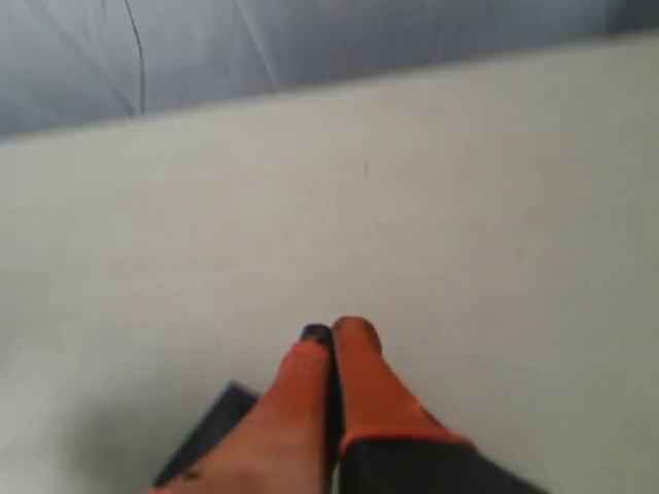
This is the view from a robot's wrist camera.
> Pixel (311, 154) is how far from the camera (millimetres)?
~540 millimetres
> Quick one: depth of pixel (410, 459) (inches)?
~3 inches
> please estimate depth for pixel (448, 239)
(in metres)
~0.42 metres
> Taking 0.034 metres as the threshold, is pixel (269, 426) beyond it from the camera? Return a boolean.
true
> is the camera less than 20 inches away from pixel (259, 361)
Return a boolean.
true
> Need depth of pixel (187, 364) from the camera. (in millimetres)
~388 millimetres
